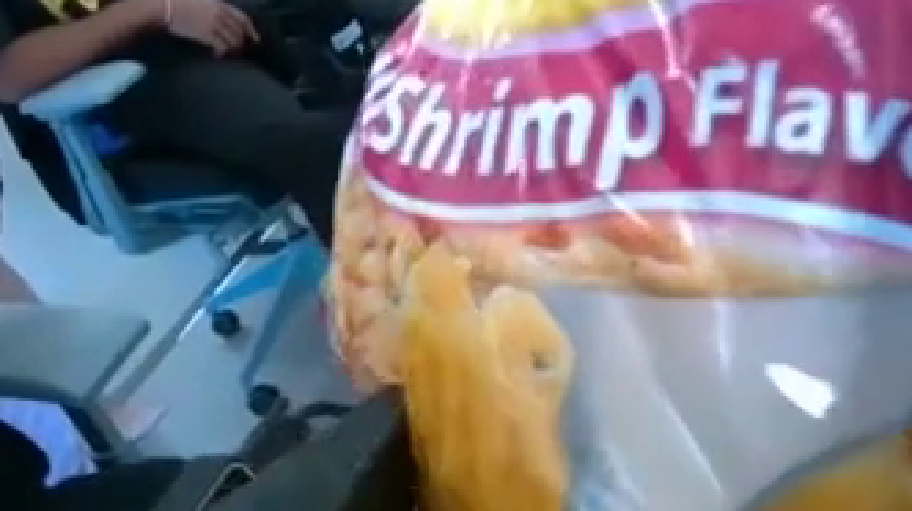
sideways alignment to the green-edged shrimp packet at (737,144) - Right by 0.3 inches
